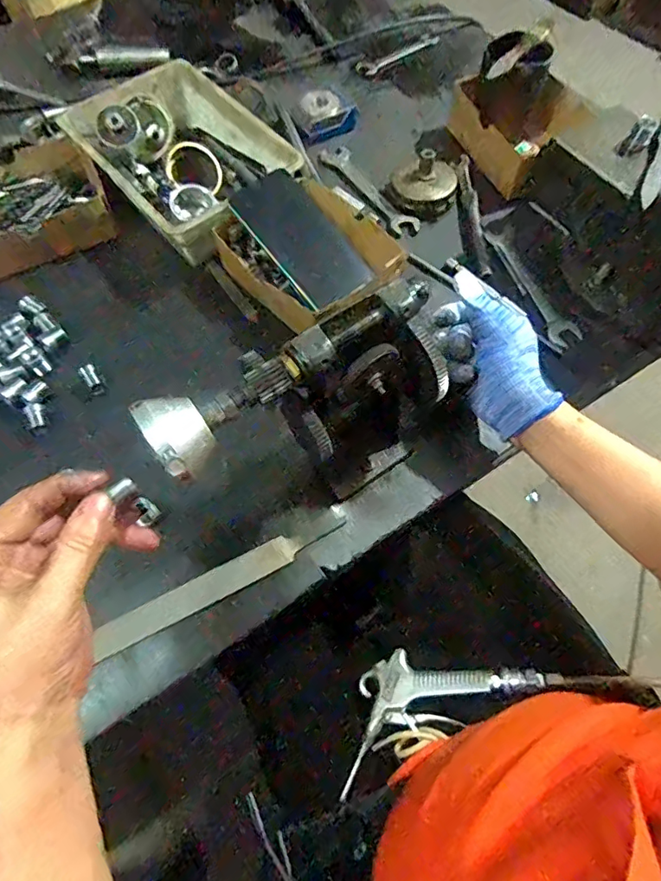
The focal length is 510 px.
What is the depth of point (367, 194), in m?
0.610
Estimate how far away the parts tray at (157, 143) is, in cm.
57.9
